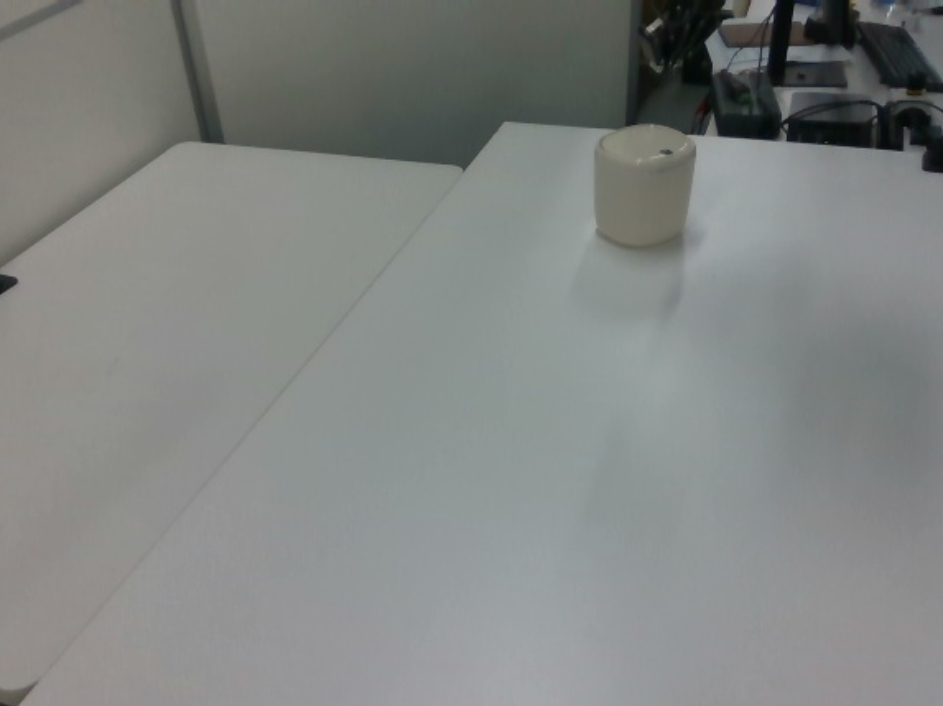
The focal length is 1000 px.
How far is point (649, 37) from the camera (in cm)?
119.9
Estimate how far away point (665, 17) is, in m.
1.197
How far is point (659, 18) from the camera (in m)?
1.201
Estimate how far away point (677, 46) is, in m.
1.231
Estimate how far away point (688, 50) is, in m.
1.264
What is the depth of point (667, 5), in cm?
118.9
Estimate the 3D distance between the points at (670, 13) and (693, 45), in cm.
8.6
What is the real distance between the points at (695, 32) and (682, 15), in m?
0.041
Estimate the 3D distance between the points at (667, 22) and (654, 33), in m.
0.020
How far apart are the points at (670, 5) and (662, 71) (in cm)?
10.1
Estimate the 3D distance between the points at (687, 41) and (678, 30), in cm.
3.1
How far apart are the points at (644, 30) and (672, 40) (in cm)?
4.4
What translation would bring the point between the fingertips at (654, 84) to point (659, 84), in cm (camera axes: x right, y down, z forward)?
0.3, 0.5, -1.5
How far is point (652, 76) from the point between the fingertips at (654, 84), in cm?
2.2
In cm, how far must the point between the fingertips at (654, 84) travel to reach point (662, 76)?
2.6
